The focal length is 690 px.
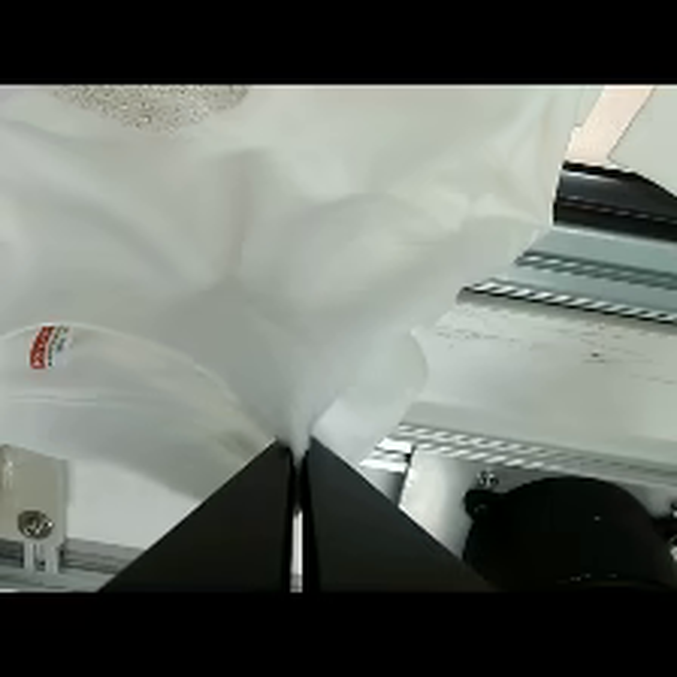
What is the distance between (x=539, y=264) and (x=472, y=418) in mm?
89

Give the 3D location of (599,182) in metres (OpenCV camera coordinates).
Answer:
(0.138, -0.086, 0.314)

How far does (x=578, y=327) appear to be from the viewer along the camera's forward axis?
346mm

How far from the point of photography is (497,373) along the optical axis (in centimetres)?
36.0

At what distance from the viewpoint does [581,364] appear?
0.354 meters

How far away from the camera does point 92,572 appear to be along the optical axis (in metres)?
0.446

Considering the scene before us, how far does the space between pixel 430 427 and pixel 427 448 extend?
1.3 cm

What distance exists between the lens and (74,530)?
43.0cm

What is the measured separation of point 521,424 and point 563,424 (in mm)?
22

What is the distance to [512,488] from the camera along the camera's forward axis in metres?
0.380

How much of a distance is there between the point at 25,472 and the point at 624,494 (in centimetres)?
33.6

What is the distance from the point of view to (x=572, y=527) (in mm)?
339

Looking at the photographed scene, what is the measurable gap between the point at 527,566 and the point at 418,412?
0.308 ft

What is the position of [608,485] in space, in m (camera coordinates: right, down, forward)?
(0.169, 0.060, 0.375)

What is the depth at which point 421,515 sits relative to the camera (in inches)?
15.74

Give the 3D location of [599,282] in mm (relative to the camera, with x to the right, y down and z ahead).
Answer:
(147, -44, 334)

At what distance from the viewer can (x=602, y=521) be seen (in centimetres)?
34.1

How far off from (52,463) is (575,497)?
11.41 inches
